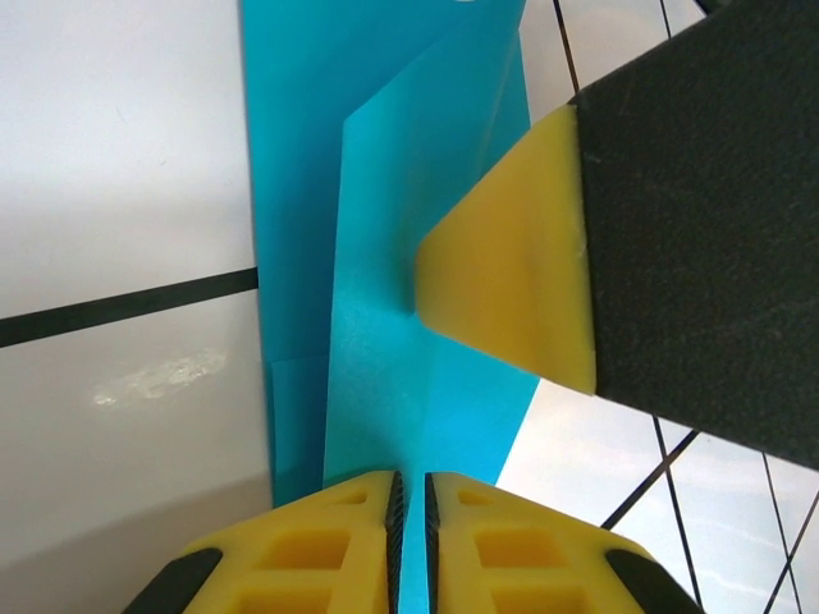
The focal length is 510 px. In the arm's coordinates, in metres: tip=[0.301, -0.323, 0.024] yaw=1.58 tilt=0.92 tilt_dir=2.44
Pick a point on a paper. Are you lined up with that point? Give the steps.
Paper: pixel (384, 256)
Going straight down, the gripper lands at: (364, 484)
Error right in the picture ≈ -0.004 m
Error up in the picture ≈ 0.047 m
Picture right, in the arm's axes = (cos(yaw), sin(yaw)) = (cos(1.58), sin(1.58)) = (-0.009, 1.000)
Picture up, in the arm's axes = (-sin(yaw), cos(yaw)) = (-1.000, -0.009)
Move = error right × picture right + error up × picture up = -0.004 × (-0.009, 1.000) + 0.047 × (-1.000, -0.009) = (-0.047, -0.004) m
New position = tip + move = (0.301, -0.323) + (-0.047, -0.004) = (0.254, -0.327) m
Distance to move = √((-0.047)² + (-0.004)²) = 0.047 m
Lined up (within 0.02 m)? 0.047 ≥ 0.02, so no
